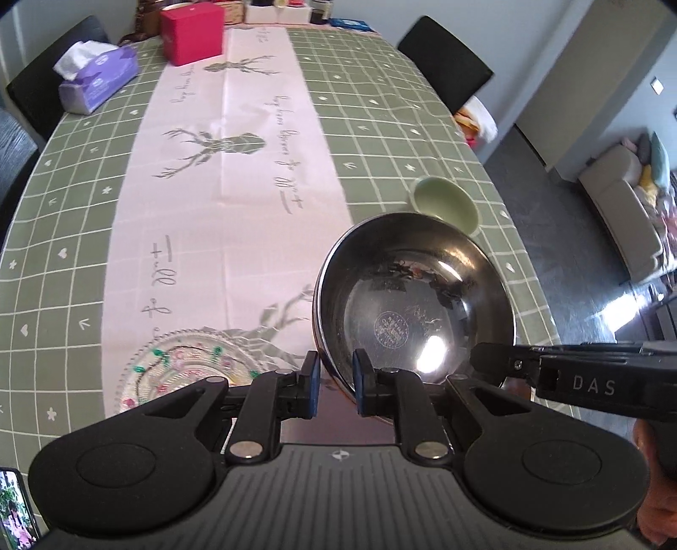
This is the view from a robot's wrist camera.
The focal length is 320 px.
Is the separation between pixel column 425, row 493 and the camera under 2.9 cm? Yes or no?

No

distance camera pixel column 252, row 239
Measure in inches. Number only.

13.5

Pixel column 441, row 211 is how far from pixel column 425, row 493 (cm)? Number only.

40.4

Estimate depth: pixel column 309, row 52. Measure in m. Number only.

0.602

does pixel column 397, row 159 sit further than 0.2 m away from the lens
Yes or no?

Yes

